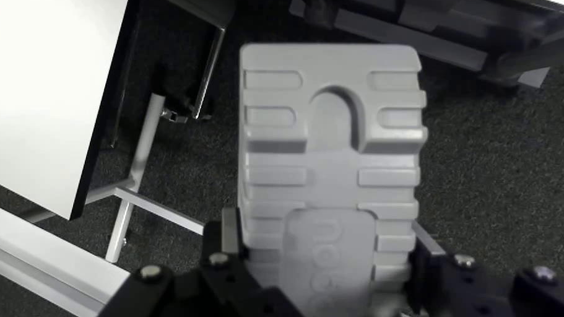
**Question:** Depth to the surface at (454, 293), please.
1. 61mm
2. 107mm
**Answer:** 2. 107mm

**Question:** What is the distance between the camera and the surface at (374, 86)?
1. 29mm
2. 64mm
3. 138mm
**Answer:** 3. 138mm

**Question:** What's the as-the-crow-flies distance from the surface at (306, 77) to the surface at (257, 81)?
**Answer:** 15mm

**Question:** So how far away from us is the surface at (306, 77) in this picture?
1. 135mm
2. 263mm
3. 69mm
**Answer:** 1. 135mm

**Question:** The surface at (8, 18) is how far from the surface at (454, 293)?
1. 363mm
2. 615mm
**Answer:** 2. 615mm

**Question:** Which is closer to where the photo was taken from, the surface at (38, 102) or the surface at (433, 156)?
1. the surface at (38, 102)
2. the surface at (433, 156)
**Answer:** 1. the surface at (38, 102)

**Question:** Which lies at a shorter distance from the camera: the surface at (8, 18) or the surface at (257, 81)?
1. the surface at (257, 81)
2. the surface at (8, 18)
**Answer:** 1. the surface at (257, 81)

